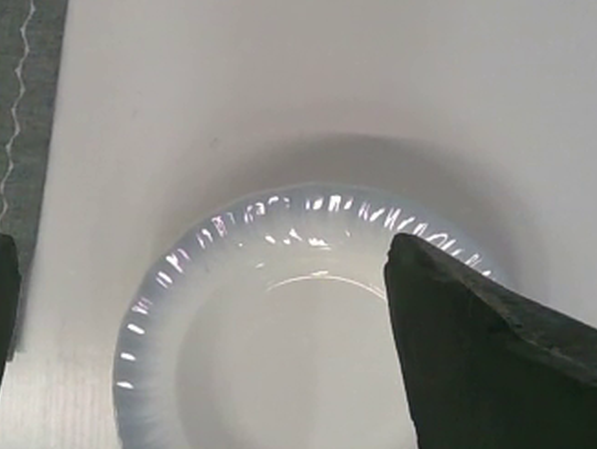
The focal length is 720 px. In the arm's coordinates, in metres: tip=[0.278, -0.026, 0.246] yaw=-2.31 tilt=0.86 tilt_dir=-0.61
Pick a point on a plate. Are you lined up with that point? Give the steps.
Plate: at (266, 431)
Spot straight below the gripper: (263, 177)
Offset right in the picture ≈ 0.004 m
Offset up in the picture ≈ -0.136 m
Picture right, in the arm's axes = (cos(yaw), sin(yaw)) = (cos(-2.31), sin(-2.31)) = (-0.674, -0.739)
Picture up, in the arm's axes = (-sin(yaw), cos(yaw)) = (0.739, -0.674)
Move = offset right × picture right + offset up × picture up = 0.004 × (-0.674, -0.739) + (-0.136) × (0.739, -0.674) = (-0.103, 0.089) m
New position = tip + move = (0.278, -0.026) + (-0.103, 0.089) = (0.175, 0.063) m
Distance to move = √((-0.103)² + 0.089²) = 0.136 m
Lined up (within 0.02 m)? 0.136 ≥ 0.02, so no
